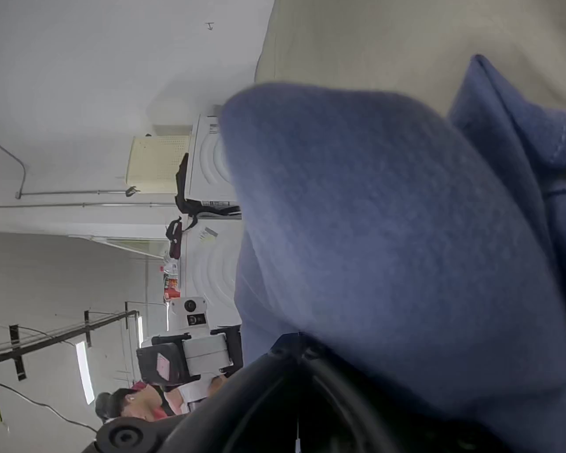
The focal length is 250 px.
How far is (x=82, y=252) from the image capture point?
3.39 metres

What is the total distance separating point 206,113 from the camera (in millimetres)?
1573

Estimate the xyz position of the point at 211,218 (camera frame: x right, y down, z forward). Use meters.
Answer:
(-0.382, -0.043, 1.297)

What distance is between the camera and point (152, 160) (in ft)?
5.04

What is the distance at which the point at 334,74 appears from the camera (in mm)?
160

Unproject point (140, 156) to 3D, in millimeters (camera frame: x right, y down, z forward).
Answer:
(-987, -480, 1516)

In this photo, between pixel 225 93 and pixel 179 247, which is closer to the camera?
pixel 179 247

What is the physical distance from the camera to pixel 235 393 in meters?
0.06

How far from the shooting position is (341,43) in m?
0.15

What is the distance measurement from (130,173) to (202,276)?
910 mm

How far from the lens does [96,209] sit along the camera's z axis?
2.05m

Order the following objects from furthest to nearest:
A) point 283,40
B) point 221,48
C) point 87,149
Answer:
point 87,149 > point 221,48 > point 283,40

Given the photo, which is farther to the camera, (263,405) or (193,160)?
(193,160)

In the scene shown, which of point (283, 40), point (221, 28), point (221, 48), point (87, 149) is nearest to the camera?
point (283, 40)

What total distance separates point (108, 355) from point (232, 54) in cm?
454.5

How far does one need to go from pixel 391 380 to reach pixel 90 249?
4.73 meters

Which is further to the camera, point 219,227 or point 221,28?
point 219,227

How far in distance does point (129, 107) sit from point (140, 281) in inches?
119.32

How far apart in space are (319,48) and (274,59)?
0.34m

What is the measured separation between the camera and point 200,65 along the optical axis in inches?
44.34

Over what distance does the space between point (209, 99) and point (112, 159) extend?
1.36 meters

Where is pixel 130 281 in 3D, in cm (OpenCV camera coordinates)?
(-249.3, 88.6, 354.2)

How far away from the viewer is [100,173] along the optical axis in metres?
2.02
